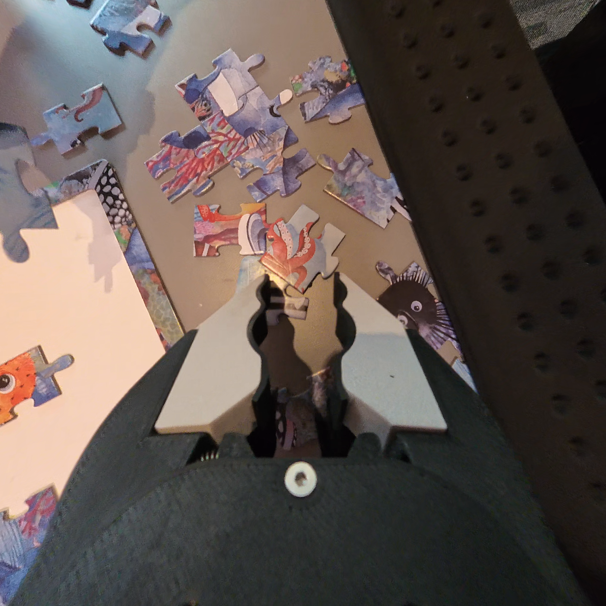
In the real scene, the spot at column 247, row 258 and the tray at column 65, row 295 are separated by 12 centimetres, point to point.
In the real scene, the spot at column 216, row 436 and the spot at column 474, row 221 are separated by 16 centimetres, point to point.
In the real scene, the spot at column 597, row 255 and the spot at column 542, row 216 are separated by 3 centimetres, point to point.
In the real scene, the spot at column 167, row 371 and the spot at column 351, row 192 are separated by 15 centimetres, point to point.
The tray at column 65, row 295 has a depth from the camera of 16 centimetres.
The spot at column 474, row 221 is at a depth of 14 centimetres.
